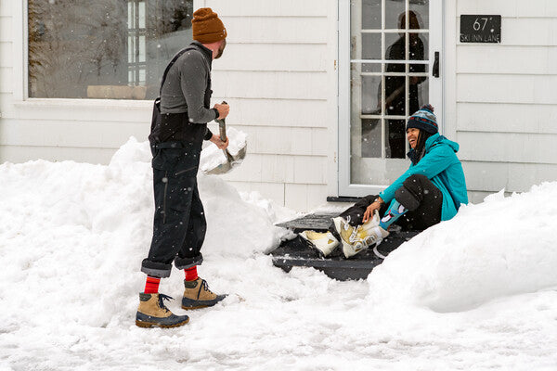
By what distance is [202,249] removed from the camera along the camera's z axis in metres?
11.4

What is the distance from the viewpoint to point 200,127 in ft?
32.0

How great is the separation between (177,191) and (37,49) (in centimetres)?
770

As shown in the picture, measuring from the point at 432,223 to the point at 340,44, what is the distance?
3.63m

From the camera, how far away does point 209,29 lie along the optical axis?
9.71 metres

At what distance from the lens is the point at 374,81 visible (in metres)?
15.1

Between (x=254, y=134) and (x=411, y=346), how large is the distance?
277 inches

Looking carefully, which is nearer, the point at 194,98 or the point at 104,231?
the point at 194,98

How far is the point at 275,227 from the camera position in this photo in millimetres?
12410

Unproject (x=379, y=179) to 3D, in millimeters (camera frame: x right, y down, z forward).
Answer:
(972, -58, 15217)

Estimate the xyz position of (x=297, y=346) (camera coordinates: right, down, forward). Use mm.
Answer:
(105, 887, 8685)

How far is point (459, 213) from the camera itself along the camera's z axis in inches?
449

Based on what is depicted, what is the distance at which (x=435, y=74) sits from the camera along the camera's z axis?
1456 centimetres

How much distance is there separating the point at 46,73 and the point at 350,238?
6.52m

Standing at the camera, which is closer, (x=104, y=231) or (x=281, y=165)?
(x=104, y=231)

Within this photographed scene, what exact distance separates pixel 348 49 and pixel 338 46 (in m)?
0.10

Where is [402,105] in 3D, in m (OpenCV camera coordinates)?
(1.18, -0.76, 14.97)

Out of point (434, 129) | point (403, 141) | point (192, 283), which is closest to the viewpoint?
point (192, 283)

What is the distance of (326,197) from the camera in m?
15.2

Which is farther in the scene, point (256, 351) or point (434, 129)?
point (434, 129)

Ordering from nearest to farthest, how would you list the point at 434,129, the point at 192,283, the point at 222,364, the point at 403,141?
the point at 222,364, the point at 192,283, the point at 434,129, the point at 403,141

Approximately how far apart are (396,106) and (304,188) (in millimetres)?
1207

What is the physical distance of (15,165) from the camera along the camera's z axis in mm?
13523
